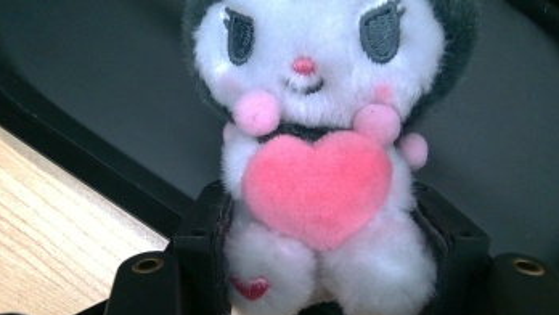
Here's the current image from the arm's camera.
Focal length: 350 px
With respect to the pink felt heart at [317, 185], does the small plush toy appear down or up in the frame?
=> Up.
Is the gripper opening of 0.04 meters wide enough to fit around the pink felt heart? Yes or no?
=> Yes.
